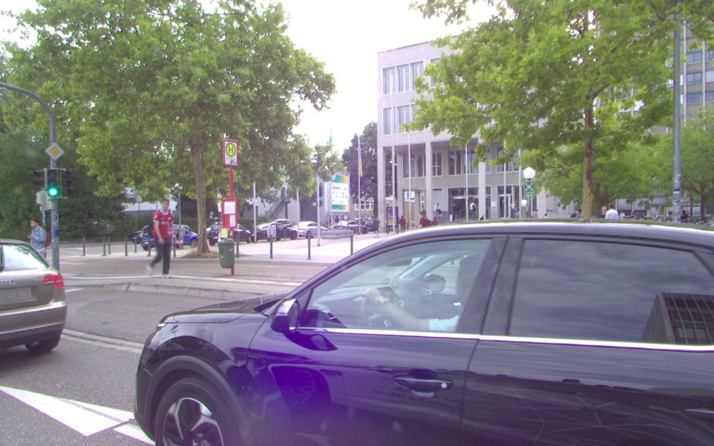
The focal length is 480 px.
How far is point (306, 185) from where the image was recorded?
811 inches

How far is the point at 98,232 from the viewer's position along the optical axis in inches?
1562

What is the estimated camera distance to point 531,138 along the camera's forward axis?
14.7m

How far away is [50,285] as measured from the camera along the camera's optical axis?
5420 millimetres

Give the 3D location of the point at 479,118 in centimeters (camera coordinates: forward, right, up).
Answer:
(1110, 276, 227)

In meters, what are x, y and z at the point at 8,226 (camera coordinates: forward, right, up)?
(36.16, -27.34, -0.23)

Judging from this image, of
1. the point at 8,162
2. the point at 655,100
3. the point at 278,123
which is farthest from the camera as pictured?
the point at 8,162

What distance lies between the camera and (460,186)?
54580 millimetres

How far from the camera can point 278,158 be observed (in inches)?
693

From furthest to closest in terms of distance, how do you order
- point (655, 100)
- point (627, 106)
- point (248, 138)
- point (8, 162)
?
point (8, 162)
point (248, 138)
point (627, 106)
point (655, 100)

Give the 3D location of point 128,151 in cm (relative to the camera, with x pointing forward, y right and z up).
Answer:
(1899, -926, 278)

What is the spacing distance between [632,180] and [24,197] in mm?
40805

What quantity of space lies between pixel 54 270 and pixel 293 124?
1398cm

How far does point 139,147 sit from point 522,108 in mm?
16054

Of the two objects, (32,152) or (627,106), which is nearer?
(627,106)

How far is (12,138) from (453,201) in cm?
4304

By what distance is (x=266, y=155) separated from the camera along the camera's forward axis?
17057 millimetres

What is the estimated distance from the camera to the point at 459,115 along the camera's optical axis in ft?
33.8

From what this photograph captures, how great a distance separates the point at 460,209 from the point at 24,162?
138 feet

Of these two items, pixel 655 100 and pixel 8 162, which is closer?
pixel 655 100

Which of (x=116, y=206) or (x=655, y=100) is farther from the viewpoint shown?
(x=116, y=206)

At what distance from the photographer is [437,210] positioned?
52.5m

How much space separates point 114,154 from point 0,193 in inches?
1206
